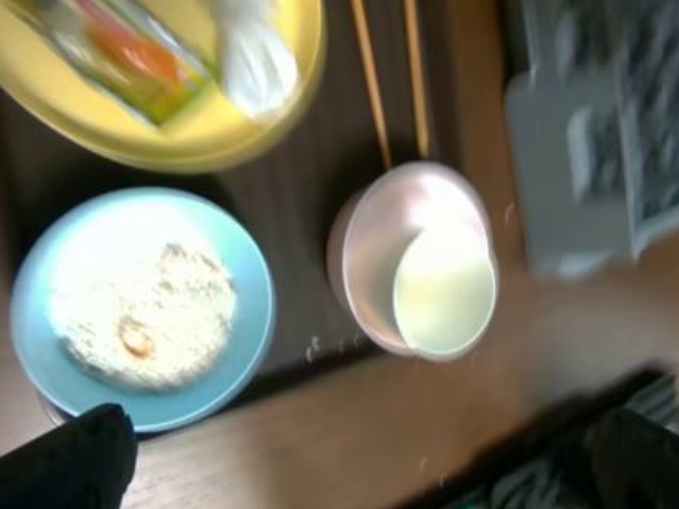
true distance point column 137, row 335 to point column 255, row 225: 9cm.
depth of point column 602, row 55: 34cm.
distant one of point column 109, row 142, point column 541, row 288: Point column 541, row 288.
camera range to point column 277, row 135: 33cm.
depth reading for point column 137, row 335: 28cm.
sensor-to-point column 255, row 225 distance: 33cm.
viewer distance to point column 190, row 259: 30cm.
